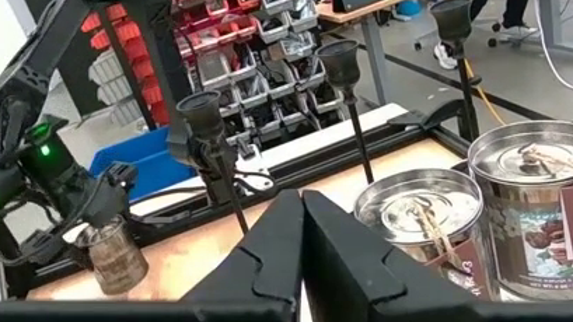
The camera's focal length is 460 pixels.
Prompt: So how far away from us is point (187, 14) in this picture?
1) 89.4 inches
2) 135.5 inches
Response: 1

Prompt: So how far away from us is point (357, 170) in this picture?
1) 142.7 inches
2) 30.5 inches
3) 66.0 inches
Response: 2

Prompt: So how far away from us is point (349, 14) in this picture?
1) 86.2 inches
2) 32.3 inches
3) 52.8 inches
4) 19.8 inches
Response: 1

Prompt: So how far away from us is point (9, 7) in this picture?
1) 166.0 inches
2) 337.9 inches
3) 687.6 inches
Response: 1

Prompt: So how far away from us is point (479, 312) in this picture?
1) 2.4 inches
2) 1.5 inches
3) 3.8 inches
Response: 2

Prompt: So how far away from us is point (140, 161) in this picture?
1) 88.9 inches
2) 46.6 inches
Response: 1

